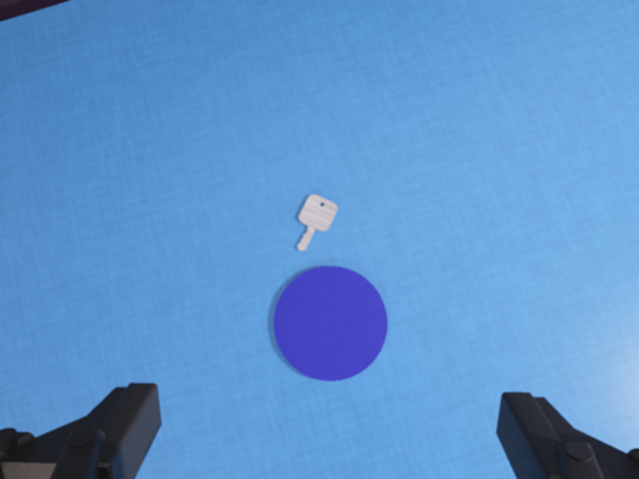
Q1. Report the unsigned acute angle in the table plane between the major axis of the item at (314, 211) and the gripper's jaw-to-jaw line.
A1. 66 degrees

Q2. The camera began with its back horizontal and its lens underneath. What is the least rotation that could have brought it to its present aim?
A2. 13 degrees

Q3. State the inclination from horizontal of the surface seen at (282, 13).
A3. 0 degrees

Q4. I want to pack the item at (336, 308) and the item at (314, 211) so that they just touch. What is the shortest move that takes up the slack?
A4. 18 mm

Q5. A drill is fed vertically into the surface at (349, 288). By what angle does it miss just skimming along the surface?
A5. 90 degrees

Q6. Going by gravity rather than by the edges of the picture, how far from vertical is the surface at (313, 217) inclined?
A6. 90 degrees

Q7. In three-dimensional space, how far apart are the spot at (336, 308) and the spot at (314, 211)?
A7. 86 mm

